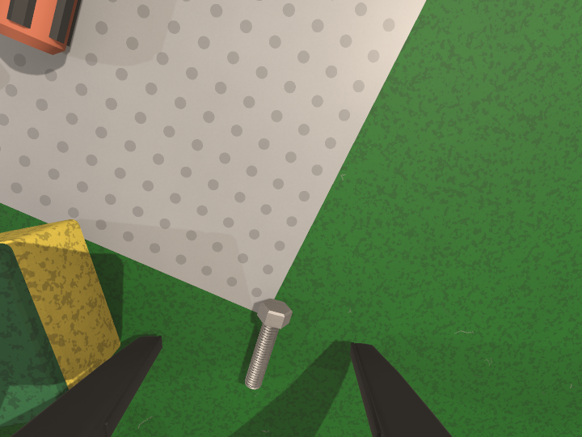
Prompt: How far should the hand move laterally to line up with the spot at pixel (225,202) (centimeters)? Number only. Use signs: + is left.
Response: +1.3

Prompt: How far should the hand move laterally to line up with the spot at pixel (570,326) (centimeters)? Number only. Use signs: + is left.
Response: -14.5

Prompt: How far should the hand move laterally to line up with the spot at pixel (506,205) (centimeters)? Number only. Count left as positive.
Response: -10.6

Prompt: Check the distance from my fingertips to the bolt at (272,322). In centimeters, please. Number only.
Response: 1.4

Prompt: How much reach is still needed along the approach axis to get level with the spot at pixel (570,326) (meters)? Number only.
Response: 0.011

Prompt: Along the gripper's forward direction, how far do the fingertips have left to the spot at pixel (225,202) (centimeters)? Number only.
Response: 1.2

